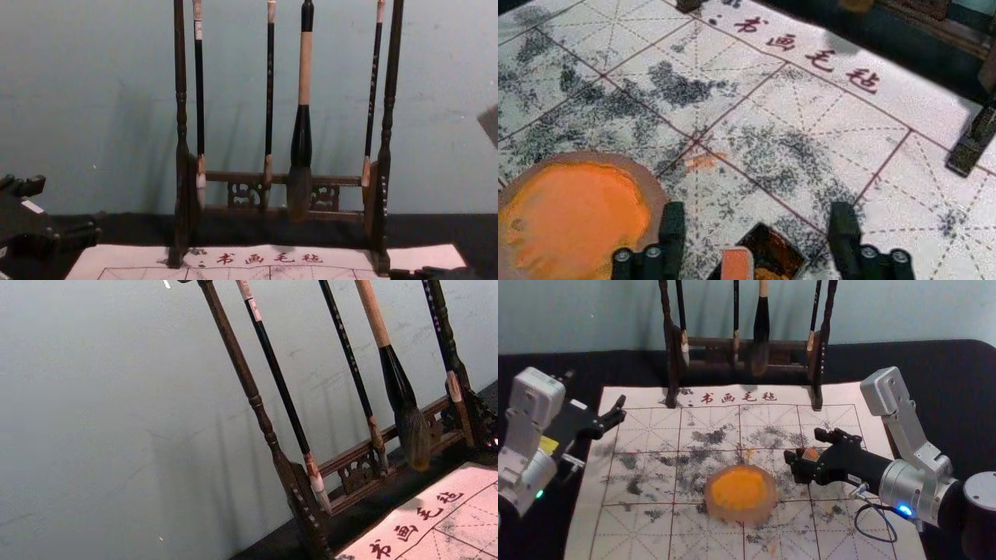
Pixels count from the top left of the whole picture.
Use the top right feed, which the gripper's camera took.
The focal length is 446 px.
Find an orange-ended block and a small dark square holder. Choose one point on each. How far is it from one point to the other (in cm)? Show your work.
Orange-ended block: pixel (736, 277), depth ≈ 15.2 cm
Small dark square holder: pixel (782, 254), depth ≈ 19.7 cm
Offset across the image ≈ 2.2 cm
Depth offset = 19.7 - 15.2 = 4.5 cm
Distance = √(offset across the image² + depth offset²) = √(2.2² + 4.5²) = 5.0 cm
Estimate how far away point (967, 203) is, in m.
0.248
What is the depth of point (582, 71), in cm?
33.8
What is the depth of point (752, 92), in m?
0.315
